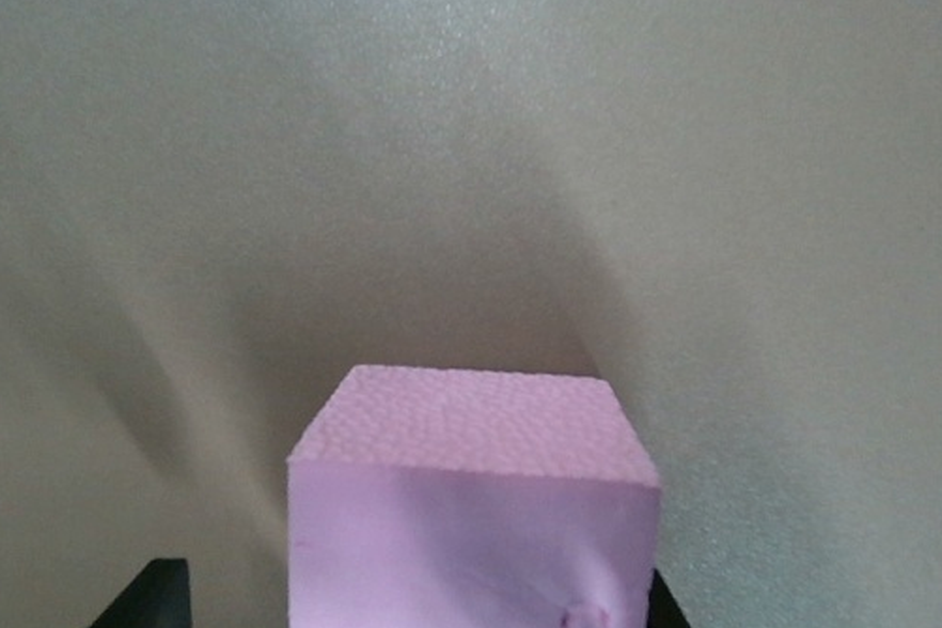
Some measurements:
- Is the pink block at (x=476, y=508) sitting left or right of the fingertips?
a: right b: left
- a: right
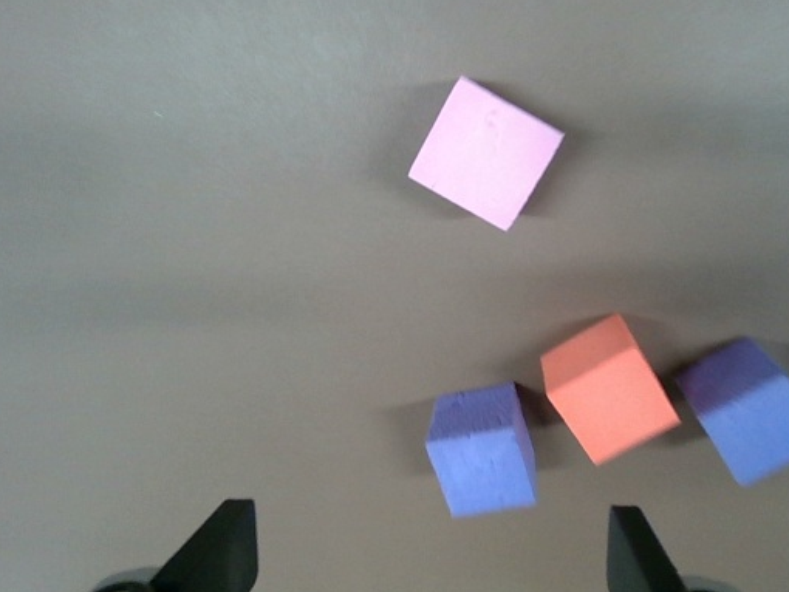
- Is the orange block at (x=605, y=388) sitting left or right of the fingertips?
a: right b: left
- a: right
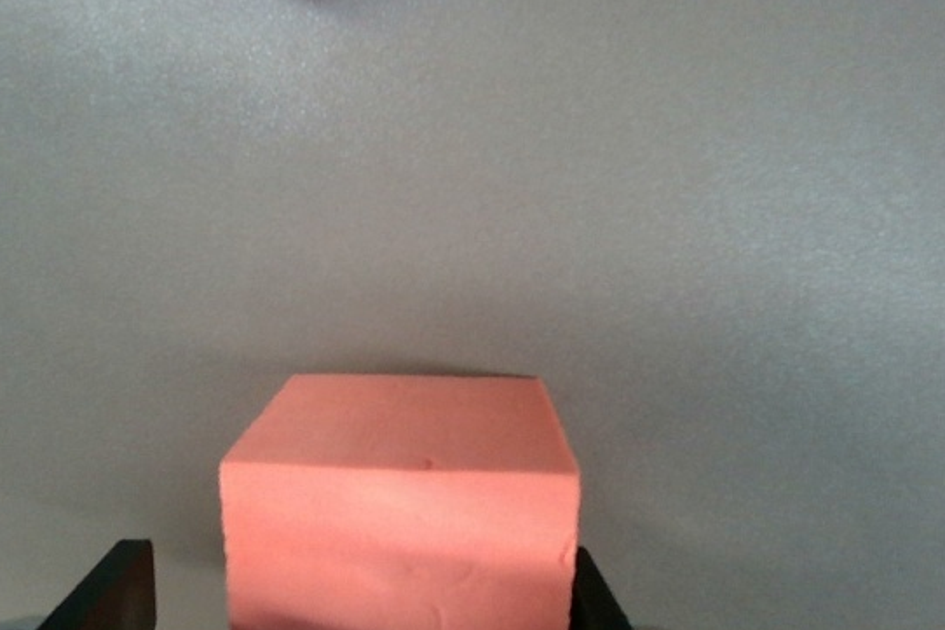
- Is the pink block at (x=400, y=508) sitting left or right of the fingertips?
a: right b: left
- a: right
